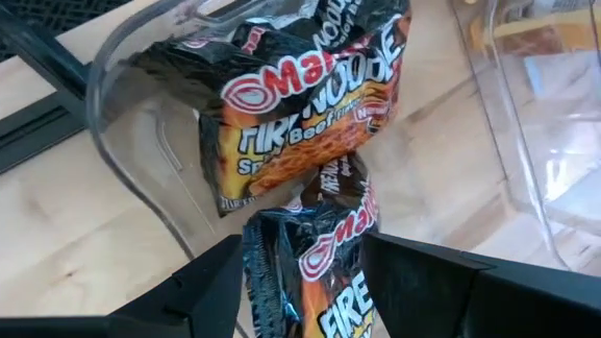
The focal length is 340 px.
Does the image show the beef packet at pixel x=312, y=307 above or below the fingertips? below
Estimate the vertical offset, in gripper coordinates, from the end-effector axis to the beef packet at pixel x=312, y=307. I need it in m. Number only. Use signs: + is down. 0.035
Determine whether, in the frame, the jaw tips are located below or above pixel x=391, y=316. above
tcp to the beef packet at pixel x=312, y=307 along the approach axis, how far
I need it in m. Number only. 0.016
